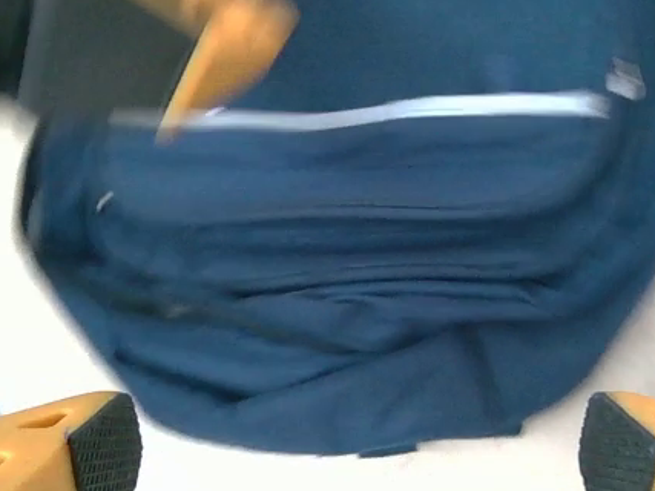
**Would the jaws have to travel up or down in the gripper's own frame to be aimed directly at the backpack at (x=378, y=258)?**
down

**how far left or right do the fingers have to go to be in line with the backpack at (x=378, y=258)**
0.2 inches to the right

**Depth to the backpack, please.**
9.6 inches

